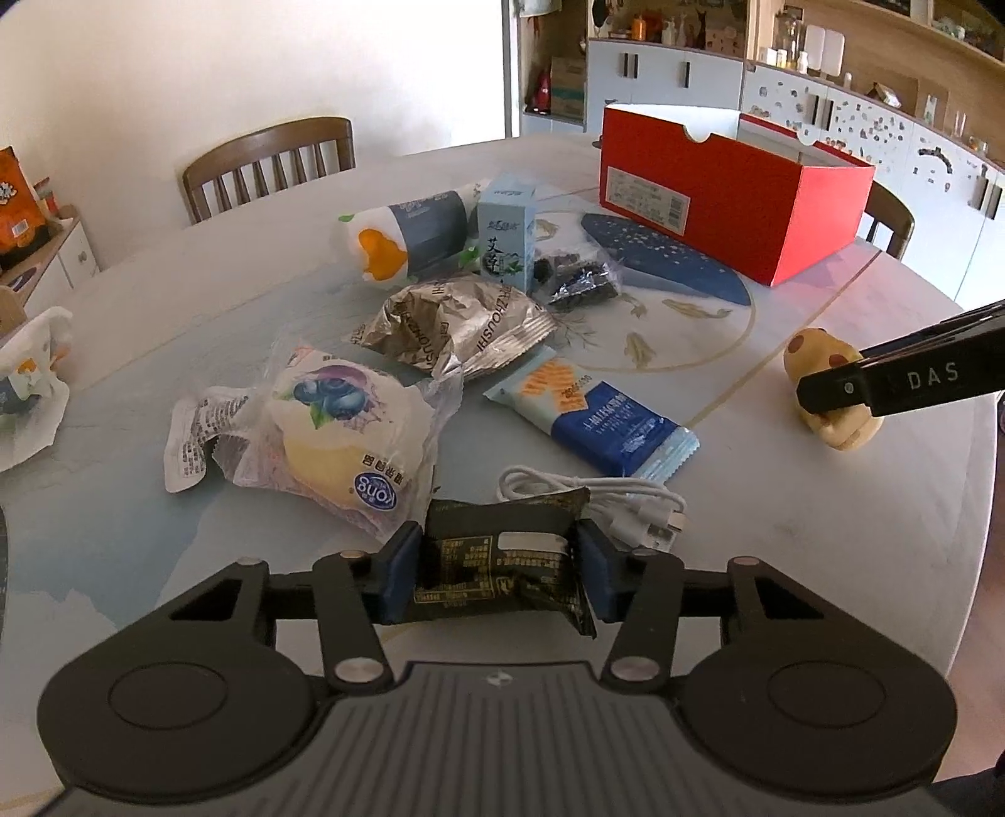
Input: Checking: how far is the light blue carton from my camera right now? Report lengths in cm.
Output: about 26.7 cm
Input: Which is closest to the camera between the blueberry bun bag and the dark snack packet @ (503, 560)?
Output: the dark snack packet
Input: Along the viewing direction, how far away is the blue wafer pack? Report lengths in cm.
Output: about 20.8 cm
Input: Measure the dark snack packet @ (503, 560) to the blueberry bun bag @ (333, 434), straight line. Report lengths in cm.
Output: about 8.1 cm
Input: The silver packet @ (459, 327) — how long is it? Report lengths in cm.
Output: about 8.1 cm
